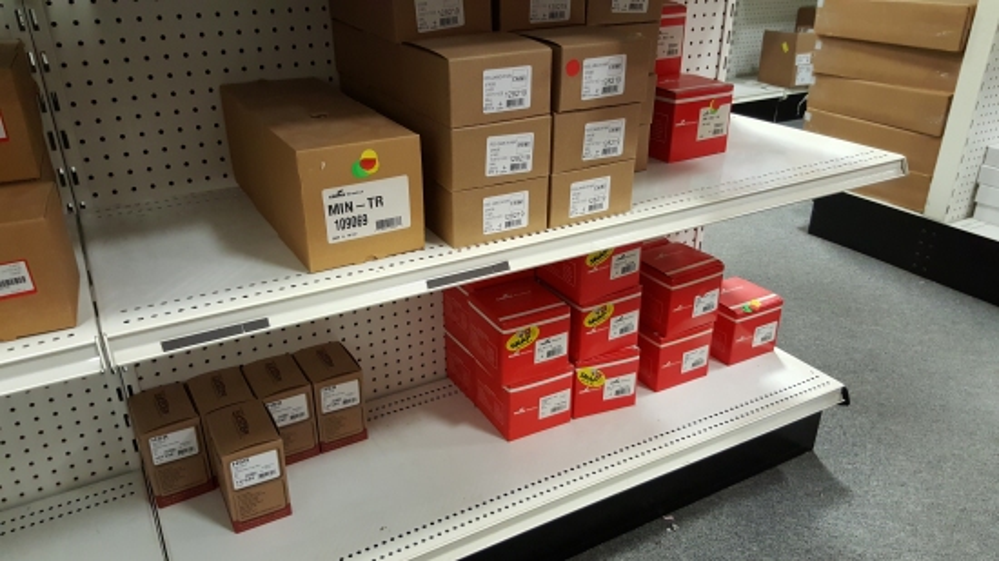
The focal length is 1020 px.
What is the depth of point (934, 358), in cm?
201.8
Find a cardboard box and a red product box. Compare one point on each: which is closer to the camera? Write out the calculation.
Cardboard box: pixel (326, 171), depth: about 109.2 cm
Red product box: pixel (520, 331), depth: about 143.2 cm
Comparison: 109.2 < 143.2
Answer: cardboard box
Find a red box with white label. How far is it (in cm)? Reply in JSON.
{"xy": [594, 275], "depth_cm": 146.9}
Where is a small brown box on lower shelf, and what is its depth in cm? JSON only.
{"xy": [249, 465], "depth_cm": 128.0}
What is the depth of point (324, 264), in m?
1.14
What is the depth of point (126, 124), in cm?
129.2
